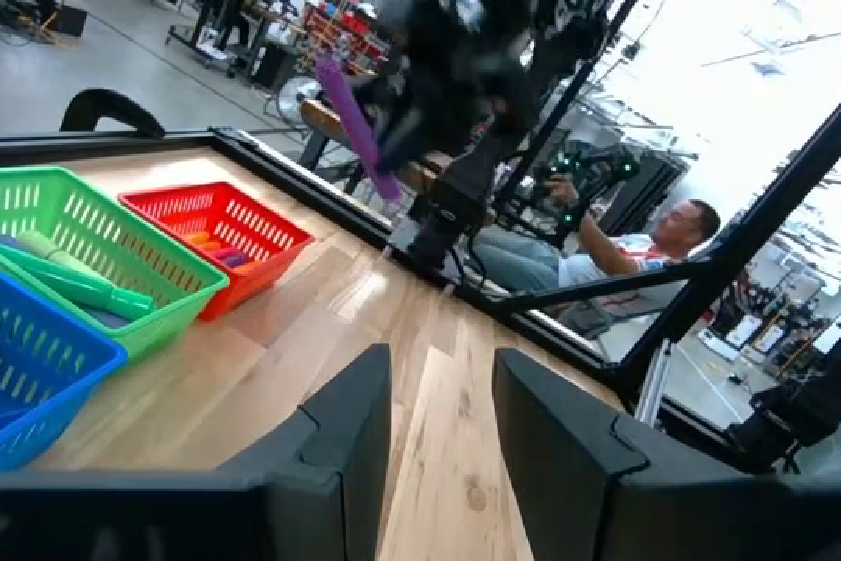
To line up with the blue basket seen at x=56, y=357, the gripper must shift left.
Depth-wise, along the approach, the blue basket seen at x=56, y=357 lies in front of the fingers by 0.12 m.
